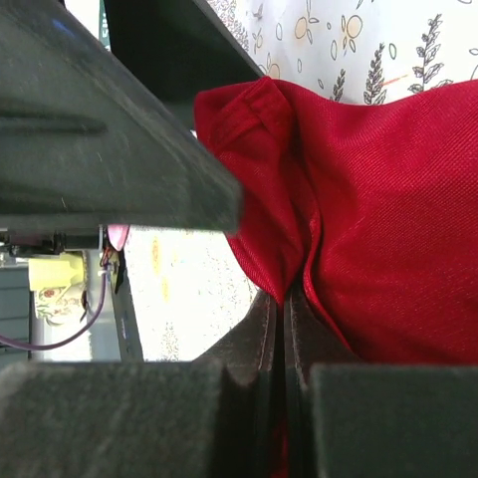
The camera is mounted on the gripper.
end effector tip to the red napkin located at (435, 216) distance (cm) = 7.3
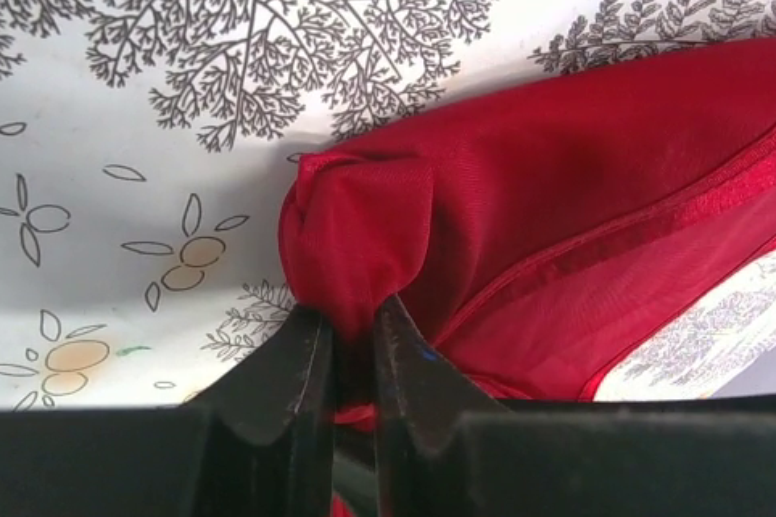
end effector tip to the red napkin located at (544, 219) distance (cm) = 5.5
